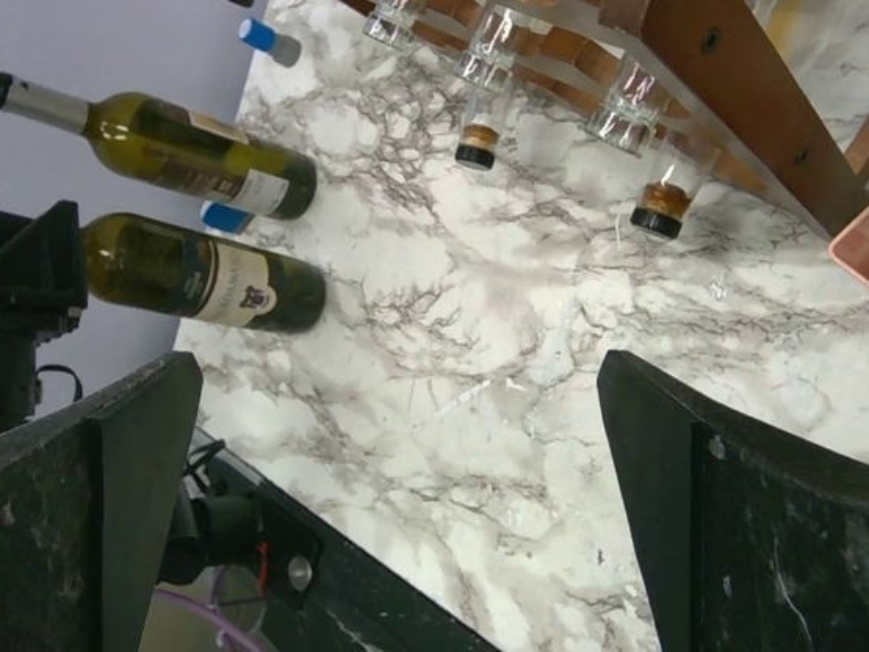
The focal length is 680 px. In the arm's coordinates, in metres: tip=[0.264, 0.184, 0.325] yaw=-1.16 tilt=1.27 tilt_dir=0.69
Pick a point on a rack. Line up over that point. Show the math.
Rack: at (617, 0)
Spot straight below the gripper: (783, 434)
Offset right in the image ≈ 0.041 m (measured parallel to the ground, though from here the point appears left of the landing spot)
Offset up in the image ≈ 0.098 m
Image right, in the arm's axes = (cos(yaw), sin(yaw)) = (cos(-1.16), sin(-1.16)) = (0.399, -0.917)
Image up, in the arm's axes = (-sin(yaw), cos(yaw)) = (0.917, 0.399)
Move = offset right * image right + offset up * image up = 0.041 * (0.399, -0.917) + 0.098 * (0.917, 0.399) = (0.106, 0.002) m
Goal = tip + move = (0.264, 0.184) + (0.106, 0.002) = (0.370, 0.186) m
Distance to move = sqrt(0.106^2 + 0.002^2) = 0.106 m
Lined up to begin with (within 0.02 m)? 0.106 >= 0.02, so no
